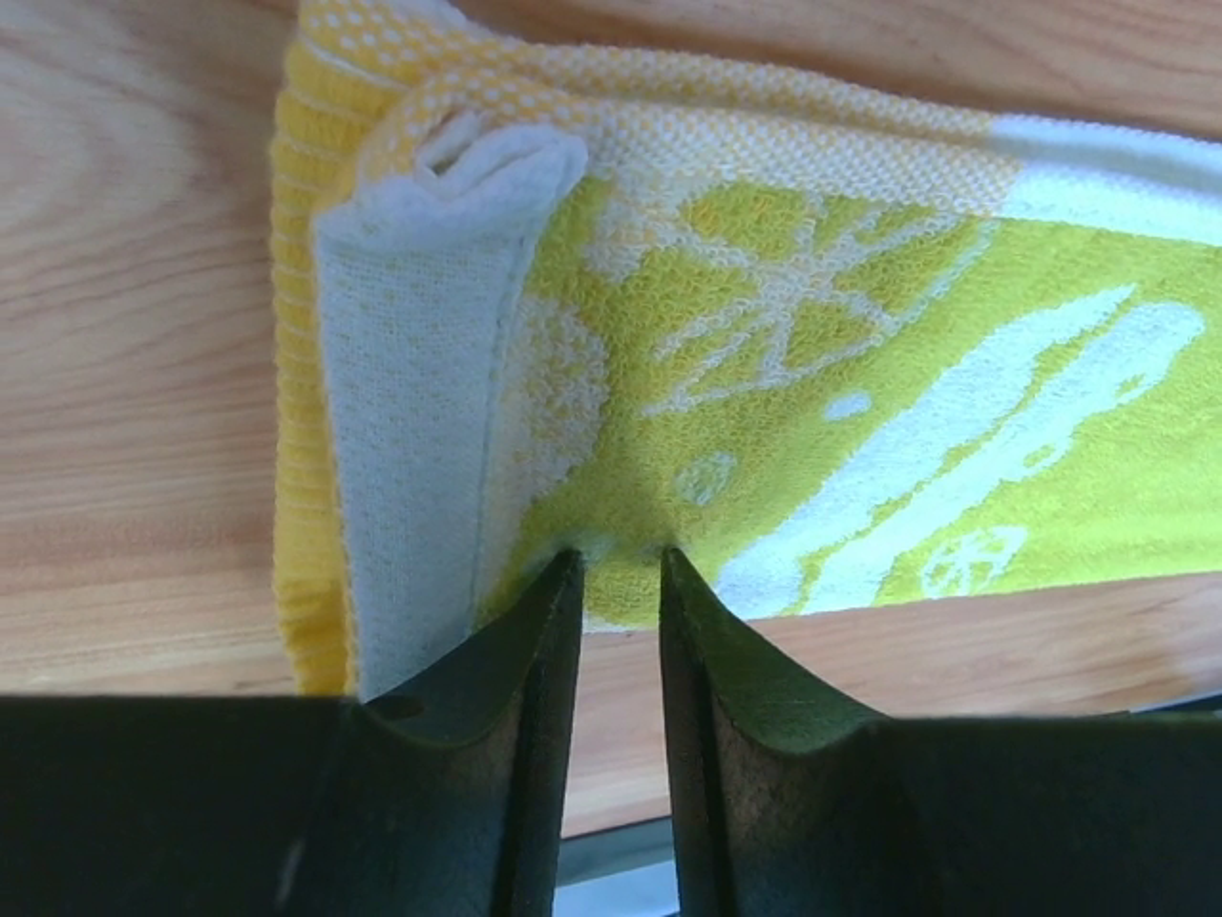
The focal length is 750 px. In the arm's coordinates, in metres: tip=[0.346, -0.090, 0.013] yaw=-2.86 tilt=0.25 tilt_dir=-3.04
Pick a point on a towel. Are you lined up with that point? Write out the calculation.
Towel: at (860, 344)
Where the gripper would land: (615, 556)
Gap right in the image ≈ 0.040 m
Gap up in the image ≈ 0.048 m
Image right, in the arm's axes = (cos(yaw), sin(yaw)) = (cos(-2.86), sin(-2.86)) = (-0.961, -0.278)
Image up, in the arm's axes = (-sin(yaw), cos(yaw)) = (0.278, -0.961)
Move = gap right × image right + gap up × image up = 0.040 × (-0.961, -0.278) + 0.048 × (0.278, -0.961) = (-0.025, -0.057) m
Target = tip + move = (0.346, -0.090) + (-0.025, -0.057) = (0.321, -0.147) m
Distance to move = √((-0.025)² + (-0.057)²) = 0.062 m
Lined up (within 0.02 m)? 0.062 ≥ 0.02, so no
